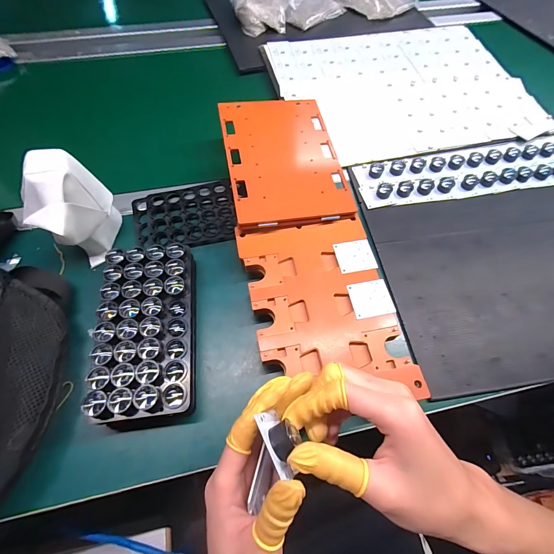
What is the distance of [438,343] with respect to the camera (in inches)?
14.46

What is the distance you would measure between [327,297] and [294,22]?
0.67 meters

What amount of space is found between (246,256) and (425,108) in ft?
1.52

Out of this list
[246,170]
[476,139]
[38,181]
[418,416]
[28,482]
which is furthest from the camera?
[476,139]

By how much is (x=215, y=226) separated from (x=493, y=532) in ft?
1.34

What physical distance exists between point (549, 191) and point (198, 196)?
0.55 metres

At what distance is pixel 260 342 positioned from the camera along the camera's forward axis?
337mm

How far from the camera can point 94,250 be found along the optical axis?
0.42 meters

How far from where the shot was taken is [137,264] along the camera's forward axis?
0.36m

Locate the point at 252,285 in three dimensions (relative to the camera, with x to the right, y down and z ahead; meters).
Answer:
(-0.029, 0.010, 0.371)

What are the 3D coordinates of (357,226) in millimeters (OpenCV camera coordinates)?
(108, -68, 413)

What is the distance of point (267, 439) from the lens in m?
0.20

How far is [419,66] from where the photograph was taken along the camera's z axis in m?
0.63

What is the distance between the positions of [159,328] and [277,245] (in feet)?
0.57

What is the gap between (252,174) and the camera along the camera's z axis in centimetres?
42.1

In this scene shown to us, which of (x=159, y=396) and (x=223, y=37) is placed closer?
(x=159, y=396)

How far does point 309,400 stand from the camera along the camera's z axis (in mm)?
209

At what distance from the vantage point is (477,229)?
0.45 m

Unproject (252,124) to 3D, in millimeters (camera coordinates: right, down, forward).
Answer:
(-38, -230, 463)

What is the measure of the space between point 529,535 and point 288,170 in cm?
41.9

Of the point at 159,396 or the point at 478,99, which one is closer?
the point at 159,396

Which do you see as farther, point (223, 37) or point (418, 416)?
point (223, 37)

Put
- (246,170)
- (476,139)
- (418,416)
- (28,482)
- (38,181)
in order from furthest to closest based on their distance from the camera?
(476,139), (246,170), (38,181), (28,482), (418,416)
